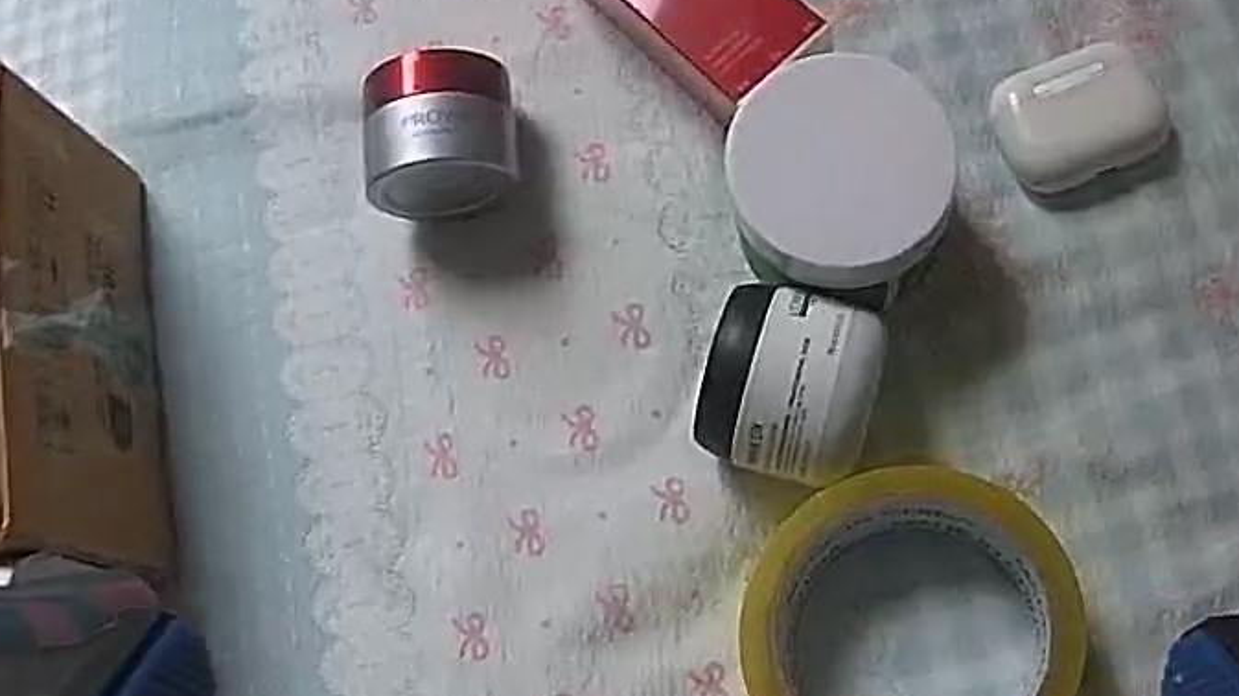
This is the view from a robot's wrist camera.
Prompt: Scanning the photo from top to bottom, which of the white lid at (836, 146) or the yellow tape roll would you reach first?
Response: the white lid

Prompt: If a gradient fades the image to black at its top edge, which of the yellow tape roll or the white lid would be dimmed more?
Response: the white lid

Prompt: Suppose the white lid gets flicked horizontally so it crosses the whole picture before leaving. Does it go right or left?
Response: left

